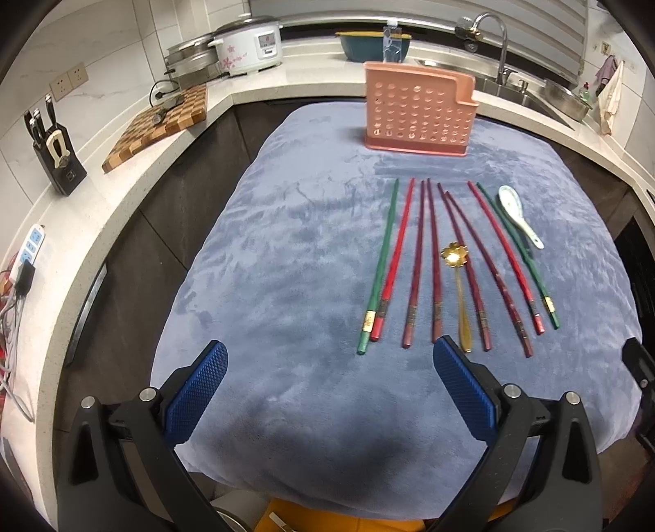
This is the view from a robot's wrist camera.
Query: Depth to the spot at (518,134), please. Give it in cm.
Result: Around 43.5 cm
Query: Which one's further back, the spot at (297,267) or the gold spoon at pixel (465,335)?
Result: The spot at (297,267)
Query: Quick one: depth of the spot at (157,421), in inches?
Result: Around 2.2 in
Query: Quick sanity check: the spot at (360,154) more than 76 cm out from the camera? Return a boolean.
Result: False
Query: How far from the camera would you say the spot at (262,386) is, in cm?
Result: Around 19.5 cm
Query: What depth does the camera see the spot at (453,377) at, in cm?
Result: Around 8.8 cm
